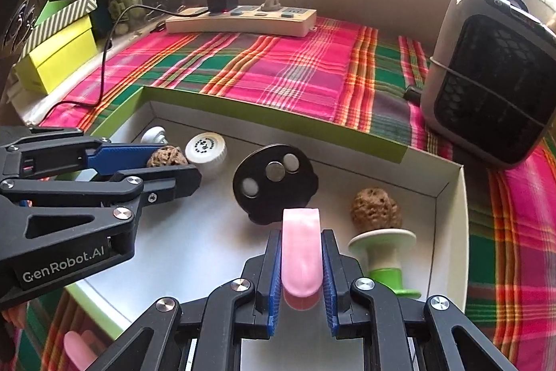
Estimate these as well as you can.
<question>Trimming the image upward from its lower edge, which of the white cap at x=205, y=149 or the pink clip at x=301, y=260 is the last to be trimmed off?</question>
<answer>The white cap.</answer>
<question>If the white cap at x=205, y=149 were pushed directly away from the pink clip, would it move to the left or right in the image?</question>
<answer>Left.</answer>
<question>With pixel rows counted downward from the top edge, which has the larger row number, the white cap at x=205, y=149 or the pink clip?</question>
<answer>The pink clip.</answer>
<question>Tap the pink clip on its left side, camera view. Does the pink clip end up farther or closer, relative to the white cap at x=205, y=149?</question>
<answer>Farther.</answer>
